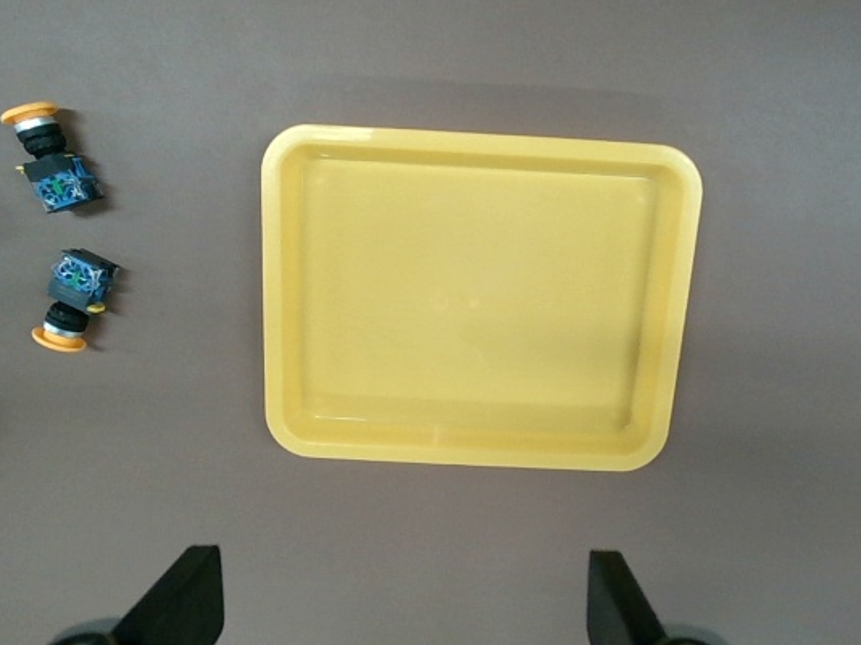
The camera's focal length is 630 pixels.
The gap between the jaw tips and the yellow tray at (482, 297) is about 36.8 centimetres.
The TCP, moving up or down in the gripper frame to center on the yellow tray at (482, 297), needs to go 5.2 centimetres up.
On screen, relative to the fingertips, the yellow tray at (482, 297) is higher.
